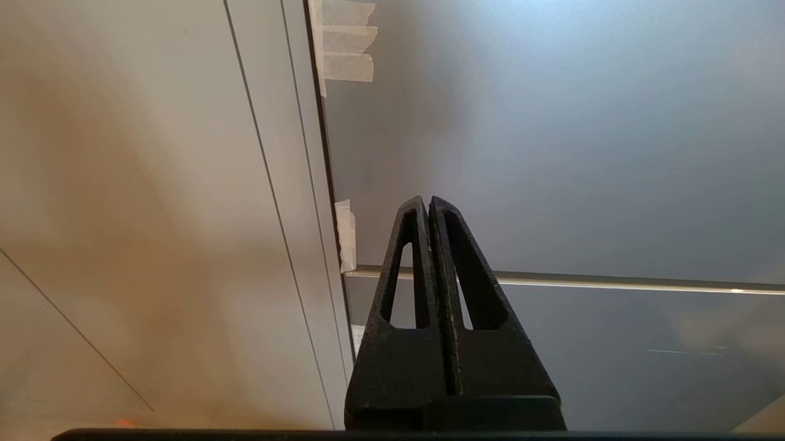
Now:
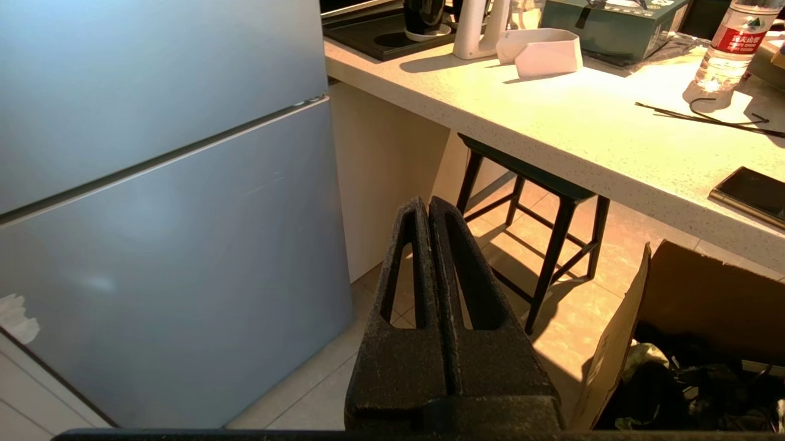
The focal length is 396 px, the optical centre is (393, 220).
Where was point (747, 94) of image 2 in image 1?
out of view
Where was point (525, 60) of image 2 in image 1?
out of view
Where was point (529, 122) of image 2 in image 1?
out of view
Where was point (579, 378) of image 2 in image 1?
out of view
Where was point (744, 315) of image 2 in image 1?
out of view
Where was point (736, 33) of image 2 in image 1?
out of view
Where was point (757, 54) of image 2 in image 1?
out of view
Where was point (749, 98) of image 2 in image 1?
out of view
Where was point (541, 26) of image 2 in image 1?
out of view
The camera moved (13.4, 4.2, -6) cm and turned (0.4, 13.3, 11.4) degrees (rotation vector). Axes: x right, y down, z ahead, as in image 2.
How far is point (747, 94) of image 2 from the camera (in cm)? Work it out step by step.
Match in image 1: out of view, so can't triangulate
Estimated depth ≈ 63.6 cm
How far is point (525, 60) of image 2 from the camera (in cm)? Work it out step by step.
Match in image 1: out of view, so can't triangulate
Estimated depth ≈ 66.6 cm
